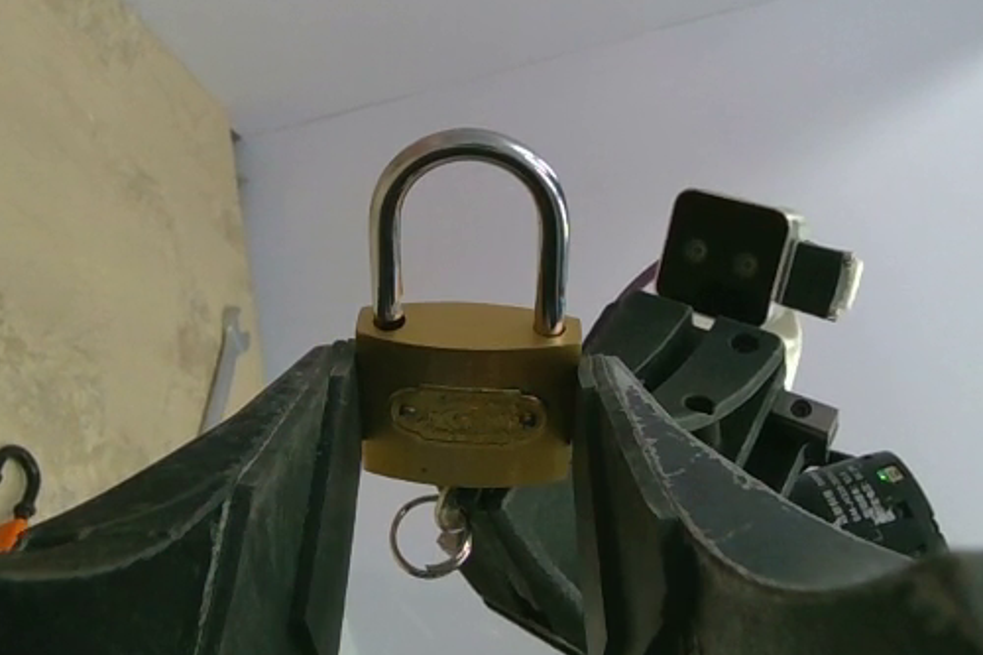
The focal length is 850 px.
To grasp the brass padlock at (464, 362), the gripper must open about 3.2 cm.
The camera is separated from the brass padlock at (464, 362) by 13.0 cm.
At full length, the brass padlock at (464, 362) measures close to 5.4 cm.
